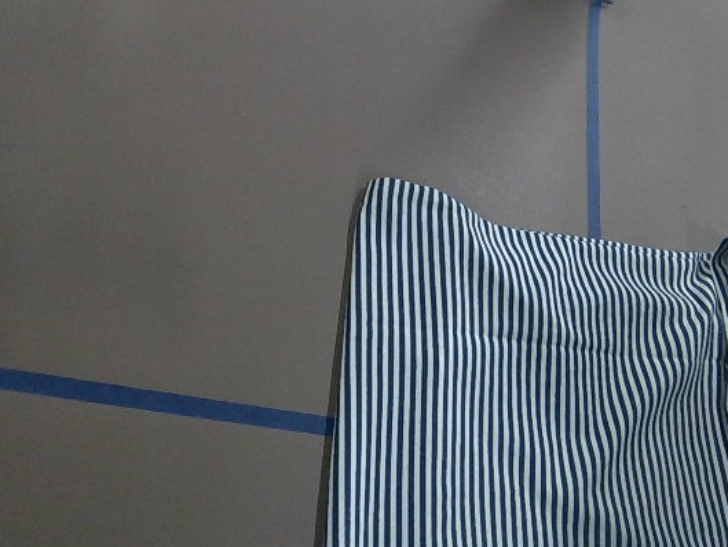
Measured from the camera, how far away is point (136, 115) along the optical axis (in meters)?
0.36

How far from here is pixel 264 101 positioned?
15.34 inches

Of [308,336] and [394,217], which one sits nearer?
[308,336]

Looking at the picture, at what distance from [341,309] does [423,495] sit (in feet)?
0.36

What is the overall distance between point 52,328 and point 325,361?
0.459 feet

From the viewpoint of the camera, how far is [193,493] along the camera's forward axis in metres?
0.32

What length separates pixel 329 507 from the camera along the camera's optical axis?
32.9 centimetres

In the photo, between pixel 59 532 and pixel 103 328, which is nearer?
pixel 59 532

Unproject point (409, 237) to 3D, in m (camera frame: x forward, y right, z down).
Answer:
(0.385, 0.027, -0.022)

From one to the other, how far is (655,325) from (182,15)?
357mm

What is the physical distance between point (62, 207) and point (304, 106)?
15.2cm

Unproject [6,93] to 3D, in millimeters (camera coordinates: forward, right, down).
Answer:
(348, -196, -99)

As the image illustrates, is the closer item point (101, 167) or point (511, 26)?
point (101, 167)

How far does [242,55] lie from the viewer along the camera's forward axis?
1.295 ft

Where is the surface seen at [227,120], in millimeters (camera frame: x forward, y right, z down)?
(379, -81, -91)

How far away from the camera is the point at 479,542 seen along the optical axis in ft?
1.13

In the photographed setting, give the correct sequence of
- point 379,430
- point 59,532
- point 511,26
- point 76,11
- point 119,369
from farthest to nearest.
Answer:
1. point 511,26
2. point 76,11
3. point 379,430
4. point 119,369
5. point 59,532

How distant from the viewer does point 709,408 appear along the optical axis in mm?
408

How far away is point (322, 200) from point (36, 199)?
6.09 inches

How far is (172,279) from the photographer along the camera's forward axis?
34.3 centimetres

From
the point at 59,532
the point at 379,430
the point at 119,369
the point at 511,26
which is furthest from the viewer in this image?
the point at 511,26

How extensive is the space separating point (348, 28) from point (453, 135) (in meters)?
0.10

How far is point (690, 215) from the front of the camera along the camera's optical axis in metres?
0.46
